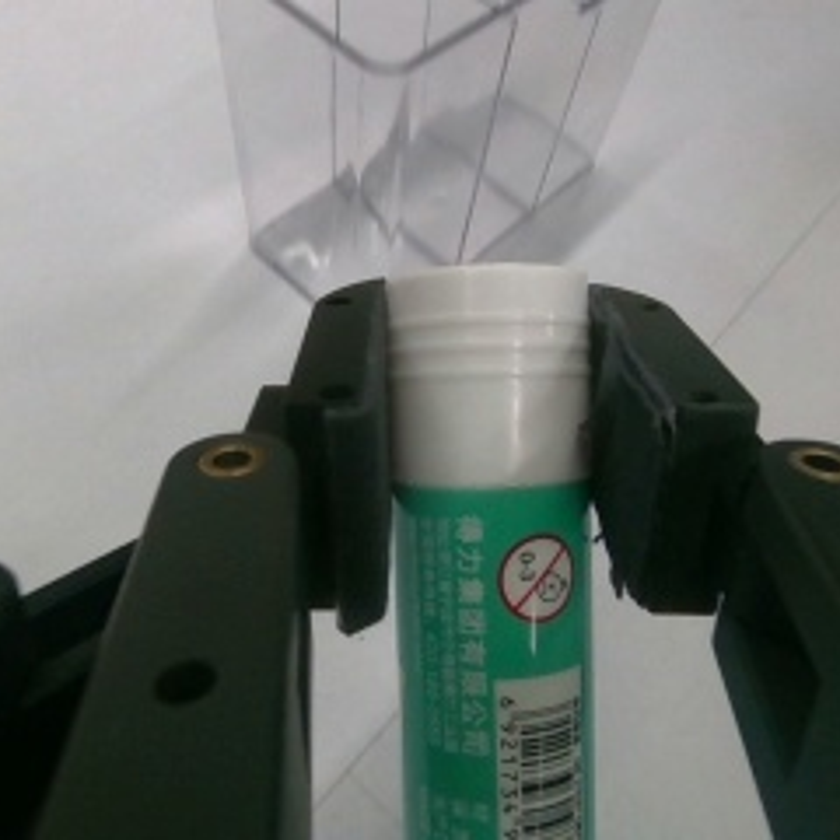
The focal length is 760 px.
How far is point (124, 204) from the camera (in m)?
0.258
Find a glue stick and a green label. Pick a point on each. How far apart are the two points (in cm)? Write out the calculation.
Glue stick: at (488, 323), depth ≈ 8.4 cm
Green label: at (491, 544), depth ≈ 8.0 cm
Difference across the image ≈ 2.4 cm
Depth difference = 8.4 − 8.0 = 0.4 cm
Straight-line distance = √(difference across the image² + depth difference²) = √(2.4² + 0.4²) = 2.4 cm
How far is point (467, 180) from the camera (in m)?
0.212
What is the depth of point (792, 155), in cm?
30.8
